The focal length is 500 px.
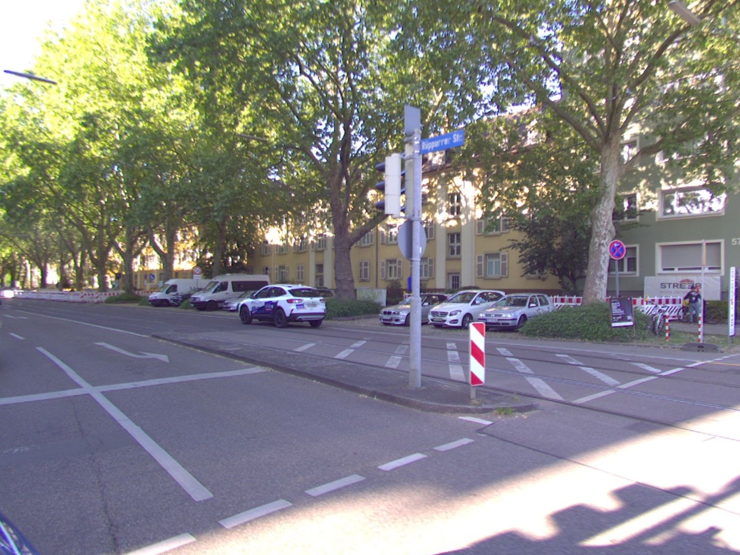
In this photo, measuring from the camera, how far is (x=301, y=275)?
52.1 meters

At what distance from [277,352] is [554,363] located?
6745 mm

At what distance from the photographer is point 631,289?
26783 millimetres

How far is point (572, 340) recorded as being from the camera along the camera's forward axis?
1592cm

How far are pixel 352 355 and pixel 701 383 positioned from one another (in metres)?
7.21

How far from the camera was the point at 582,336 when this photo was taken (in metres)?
15.7

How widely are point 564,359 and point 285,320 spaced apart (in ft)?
36.3

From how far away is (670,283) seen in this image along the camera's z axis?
80.1 feet

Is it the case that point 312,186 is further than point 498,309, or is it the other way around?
point 312,186

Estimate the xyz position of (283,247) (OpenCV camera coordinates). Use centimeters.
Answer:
(-924, -318, 5515)

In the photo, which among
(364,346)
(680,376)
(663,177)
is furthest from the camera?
(663,177)

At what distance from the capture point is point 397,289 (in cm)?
3812

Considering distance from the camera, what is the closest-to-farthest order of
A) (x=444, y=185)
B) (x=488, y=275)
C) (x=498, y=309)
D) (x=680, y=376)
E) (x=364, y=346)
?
1. (x=680, y=376)
2. (x=364, y=346)
3. (x=498, y=309)
4. (x=488, y=275)
5. (x=444, y=185)

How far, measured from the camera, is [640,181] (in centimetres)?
2655

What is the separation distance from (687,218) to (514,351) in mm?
17741

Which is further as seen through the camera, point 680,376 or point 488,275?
point 488,275

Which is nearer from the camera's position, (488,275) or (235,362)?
(235,362)

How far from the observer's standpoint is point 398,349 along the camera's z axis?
13552mm

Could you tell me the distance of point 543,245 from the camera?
25.6m

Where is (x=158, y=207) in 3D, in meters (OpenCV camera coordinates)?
(-13.59, -4.40, 33.59)

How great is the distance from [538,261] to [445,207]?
1279 cm

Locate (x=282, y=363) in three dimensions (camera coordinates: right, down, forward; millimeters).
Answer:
(-1718, 1652, 10111)

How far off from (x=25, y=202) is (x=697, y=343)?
188ft
